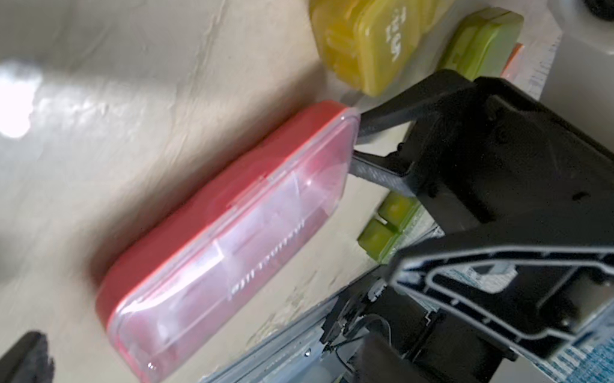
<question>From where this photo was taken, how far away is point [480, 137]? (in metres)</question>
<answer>It's about 0.222 m away.</answer>
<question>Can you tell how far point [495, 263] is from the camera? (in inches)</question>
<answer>Depth: 7.2 in.</answer>
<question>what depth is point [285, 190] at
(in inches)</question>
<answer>5.7 in, roughly.</answer>
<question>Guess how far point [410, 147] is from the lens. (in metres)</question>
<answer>It's roughly 0.221 m from the lens.</answer>
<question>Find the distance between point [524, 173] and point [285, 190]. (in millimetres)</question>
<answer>Around 120 mm.</answer>
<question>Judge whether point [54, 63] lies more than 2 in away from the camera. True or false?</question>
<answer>True.</answer>
